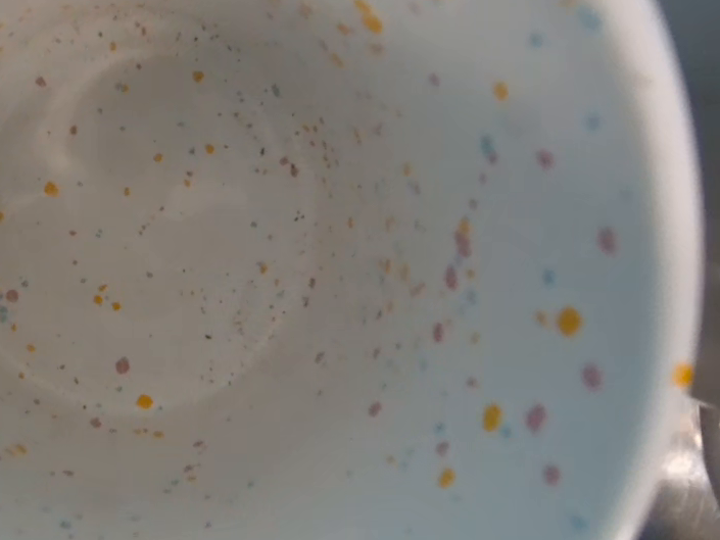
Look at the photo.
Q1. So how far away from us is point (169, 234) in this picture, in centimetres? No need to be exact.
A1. 13 cm

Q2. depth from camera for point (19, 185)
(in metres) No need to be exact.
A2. 0.12 m

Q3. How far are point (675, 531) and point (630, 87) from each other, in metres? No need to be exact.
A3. 0.17 m

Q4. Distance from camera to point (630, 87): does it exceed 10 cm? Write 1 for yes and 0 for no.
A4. 0

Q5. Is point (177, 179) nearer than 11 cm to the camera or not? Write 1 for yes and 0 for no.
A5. 0

